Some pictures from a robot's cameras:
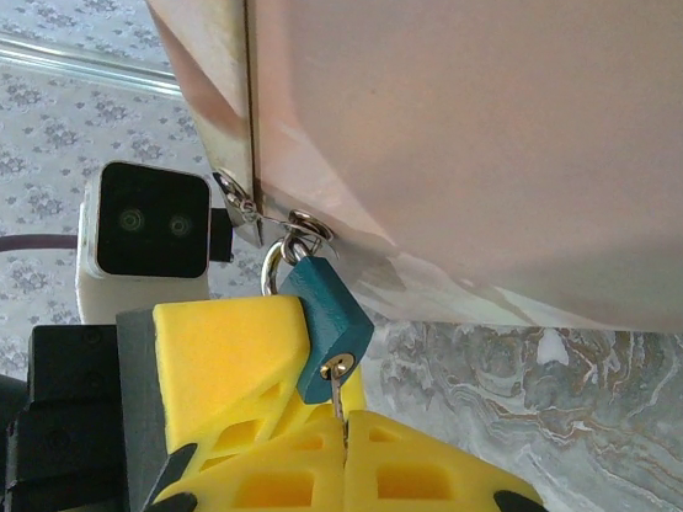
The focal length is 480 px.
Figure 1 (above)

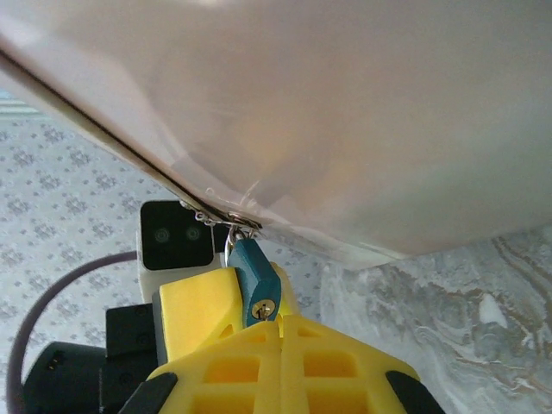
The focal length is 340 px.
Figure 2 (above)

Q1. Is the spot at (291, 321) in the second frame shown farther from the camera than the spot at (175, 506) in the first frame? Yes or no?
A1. Yes

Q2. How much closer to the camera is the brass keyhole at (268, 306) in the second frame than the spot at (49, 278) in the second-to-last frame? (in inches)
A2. 22.9 in

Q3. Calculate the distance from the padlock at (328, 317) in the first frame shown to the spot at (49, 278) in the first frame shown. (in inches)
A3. 28.6 in

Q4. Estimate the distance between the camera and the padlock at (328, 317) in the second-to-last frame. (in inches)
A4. 4.1 in

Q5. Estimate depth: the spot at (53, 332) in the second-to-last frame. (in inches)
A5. 5.7 in

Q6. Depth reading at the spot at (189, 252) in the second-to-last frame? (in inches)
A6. 6.8 in

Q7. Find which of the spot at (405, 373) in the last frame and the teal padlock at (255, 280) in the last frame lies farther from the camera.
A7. The teal padlock at (255, 280) in the last frame

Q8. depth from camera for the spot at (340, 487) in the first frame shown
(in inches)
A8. 2.6 in

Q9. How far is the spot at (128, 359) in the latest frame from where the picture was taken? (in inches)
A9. 6.1 in

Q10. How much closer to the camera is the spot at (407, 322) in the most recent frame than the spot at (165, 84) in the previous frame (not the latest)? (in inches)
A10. 19.2 in

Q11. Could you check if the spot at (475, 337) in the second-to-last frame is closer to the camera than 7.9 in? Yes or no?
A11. No

